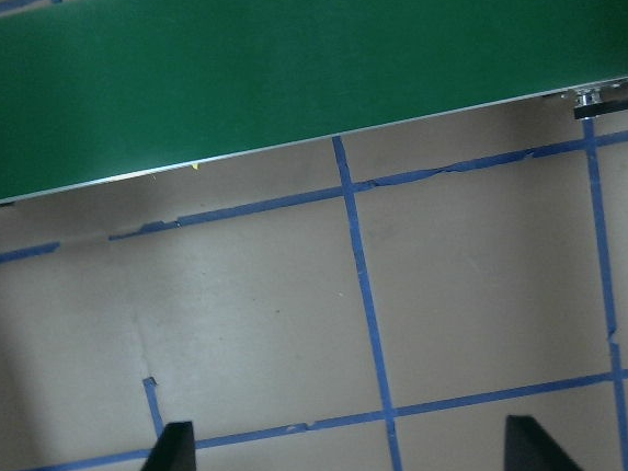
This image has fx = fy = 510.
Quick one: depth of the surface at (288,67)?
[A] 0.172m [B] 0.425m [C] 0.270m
[B] 0.425m

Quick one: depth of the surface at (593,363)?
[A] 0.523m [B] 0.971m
[A] 0.523m

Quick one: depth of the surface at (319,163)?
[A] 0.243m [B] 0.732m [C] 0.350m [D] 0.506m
[D] 0.506m

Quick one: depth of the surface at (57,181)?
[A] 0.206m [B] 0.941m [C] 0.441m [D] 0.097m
[C] 0.441m

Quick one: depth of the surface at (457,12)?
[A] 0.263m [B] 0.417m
[B] 0.417m

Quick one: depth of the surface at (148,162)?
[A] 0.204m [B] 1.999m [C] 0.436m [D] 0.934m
[C] 0.436m

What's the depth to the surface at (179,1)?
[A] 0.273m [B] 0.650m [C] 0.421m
[C] 0.421m

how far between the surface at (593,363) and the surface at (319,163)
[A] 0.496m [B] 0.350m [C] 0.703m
[B] 0.350m

